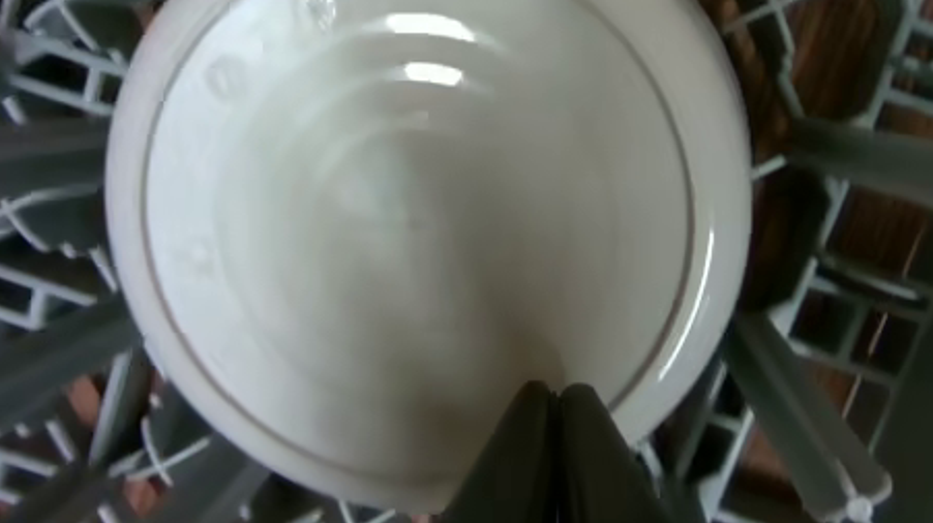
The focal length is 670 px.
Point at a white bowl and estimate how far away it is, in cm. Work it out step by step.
Location: (396, 176)
Edges: (124, 288), (733, 81)
Apparent span = sqrt((733 - 124)^2 + (288 - 81)^2) = 643 px
Real span ≈ 10.4 cm
Depth = focal length * real span / apparent span = 670 * 10.4 / 643 = 10.8 cm
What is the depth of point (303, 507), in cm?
19.8
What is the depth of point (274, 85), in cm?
10.3
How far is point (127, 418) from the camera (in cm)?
19.3
